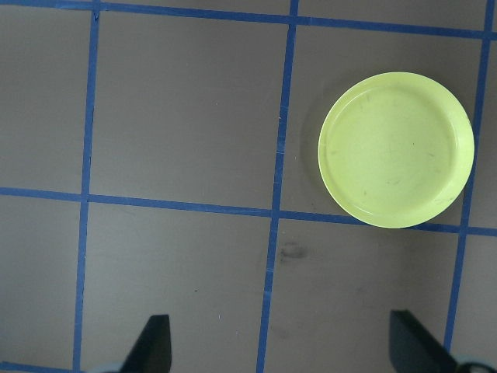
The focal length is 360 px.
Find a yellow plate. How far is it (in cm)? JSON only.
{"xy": [396, 148], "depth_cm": 44.2}
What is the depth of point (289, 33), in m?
0.437
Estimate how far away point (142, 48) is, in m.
0.442
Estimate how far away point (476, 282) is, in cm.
45.7
